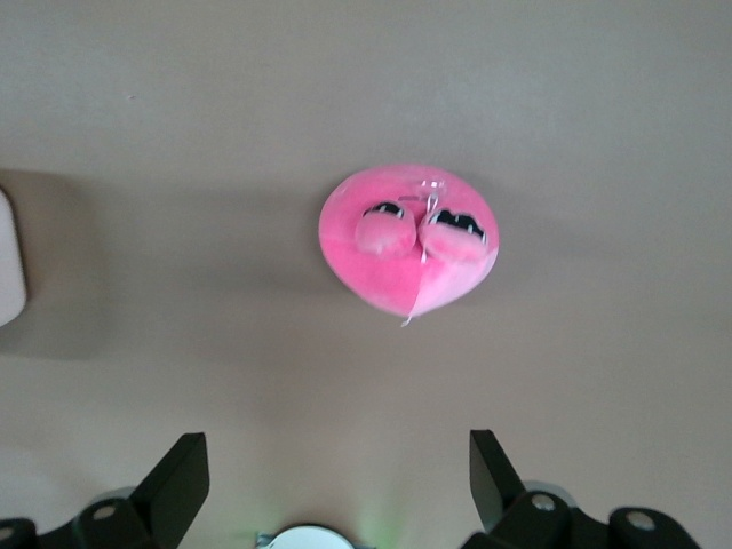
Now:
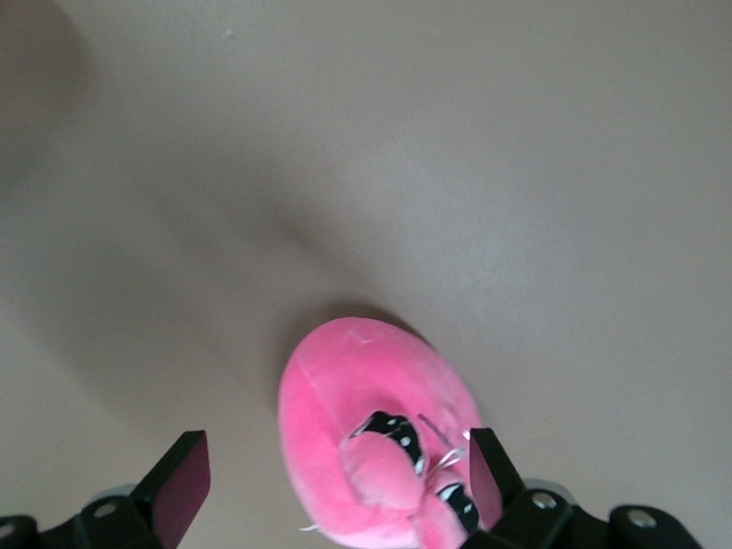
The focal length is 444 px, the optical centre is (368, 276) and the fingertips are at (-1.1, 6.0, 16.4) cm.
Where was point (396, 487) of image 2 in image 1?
[386, 230]
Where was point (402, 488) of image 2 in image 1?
[390, 228]
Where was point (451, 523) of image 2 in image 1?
[443, 229]
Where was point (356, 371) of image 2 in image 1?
[346, 207]
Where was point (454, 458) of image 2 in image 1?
[434, 200]
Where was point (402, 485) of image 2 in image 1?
[389, 226]
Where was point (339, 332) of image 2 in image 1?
[329, 201]
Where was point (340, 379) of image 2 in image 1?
[340, 219]
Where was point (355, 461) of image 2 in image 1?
[358, 238]
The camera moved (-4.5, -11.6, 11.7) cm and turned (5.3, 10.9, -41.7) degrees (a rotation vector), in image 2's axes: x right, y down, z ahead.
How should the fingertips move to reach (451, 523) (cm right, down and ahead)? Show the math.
Match in image 1: (443, 229)
Lens distortion: small
Without the rotation = (443, 229) rotated by (-5.3, -10.9, 41.7) degrees = (363, 299)
Shift in y = 299 - 523 = -224 px
Pixels from centre = 299 - 276 = 23 px
Depth = (focal length × move down - pixels from centre × move ahead) / shift = (444 × (-11.6) - 23 × 11.7) / (-224) = (-5150.4 - 269.1) / (-224) = -5419.5 / (-224) = 24.2 cm
Right of the camera = (x - centre x) × depth / focal length = (451 - 368) × 24.2 / 444 = 4.5 cm
Down from the camera = (y - centre y) × depth / focal length = (523 - 276) × 24.2 / 444 = 13.5 cm
From the fingertips = (right, down, depth) - fingertips = (4.5, 13.5, 24.2) - (-1.1, 6.0, 16.4) = (5.6, 7.5, 7.8) cm
Between the fingers? no
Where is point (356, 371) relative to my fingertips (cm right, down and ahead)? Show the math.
Match in image 1: (346, 207)
Lens distortion: small
Without the rotation = (346, 207) rotated by (-5.3, -10.9, 41.7) degrees = (306, 218)
Shift in y = 218 - 371 = -153 px
Pixels from centre = 218 - 276 = -58 px
Depth = (focal length × move down - pixels from centre × move ahead) / shift = (444 × (-11.6) - (-58) × 11.7) / (-153) = (-5150.4 - (-678.6)) / (-153) = -4471.8 / (-153) = 29.2 cm
Right of the camera = (x - centre x) × depth / focal length = (356 - 368) × 29.2 / 444 = -0.8 cm
Down from the camera = (y - centre y) × depth / focal length = (371 - 276) × 29.2 / 444 = 6.2 cm
From the fingertips = (right, down, depth) - fingertips = (-0.8, 6.2, 29.2) - (-1.1, 6.0, 16.4) = (0.3, 0.2, 12.8) cm
Between the fingers? no
